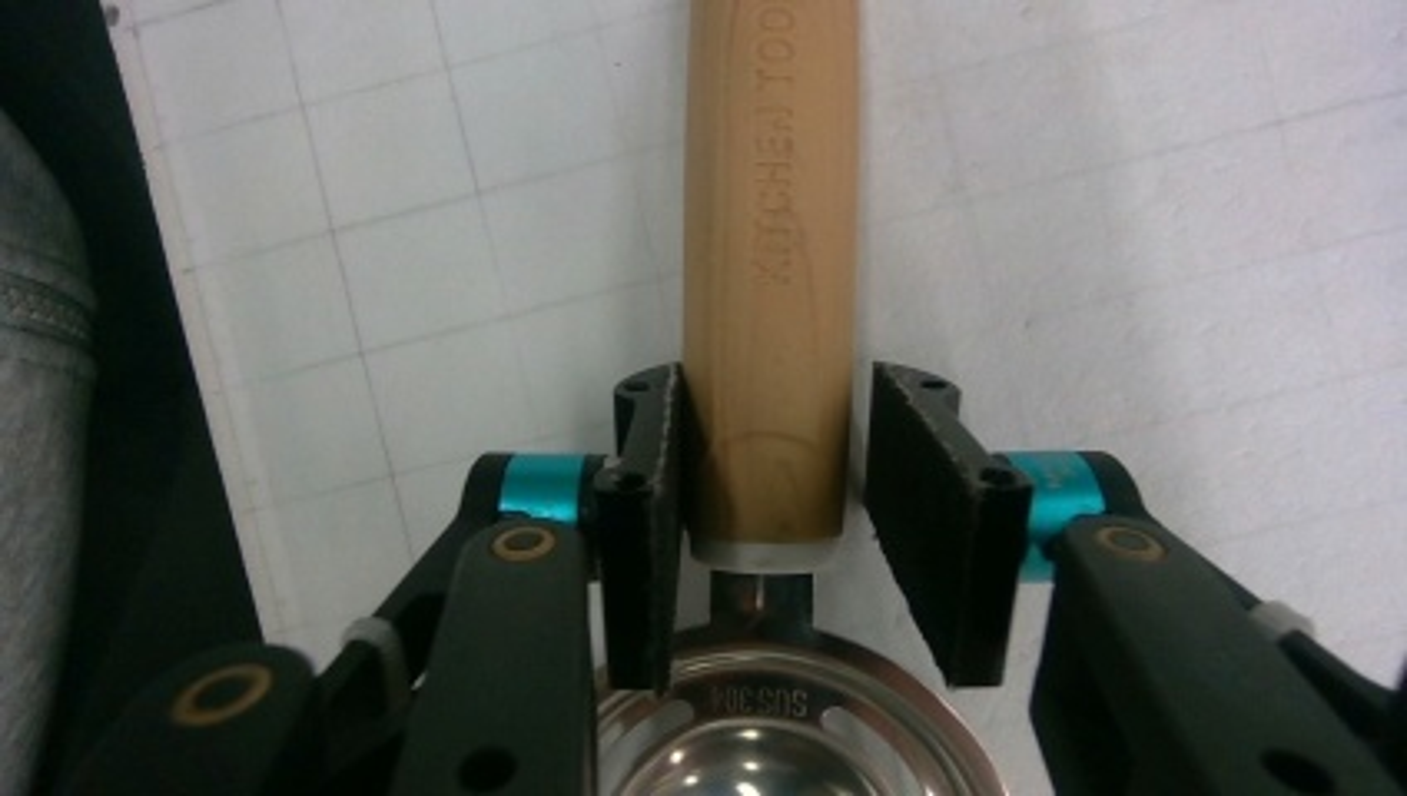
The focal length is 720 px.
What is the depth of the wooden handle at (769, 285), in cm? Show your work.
Real size ≈ 2.1 cm
Opposite edges: (685, 285), (854, 285)
Size in the image = 854 - 685 = 169 px
Depth = focal length · real size / size in the image = 720 · 2.1 / 169 = 8.9 cm
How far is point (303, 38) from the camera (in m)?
0.111
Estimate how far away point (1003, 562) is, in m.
0.068
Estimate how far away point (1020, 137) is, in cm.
10.7
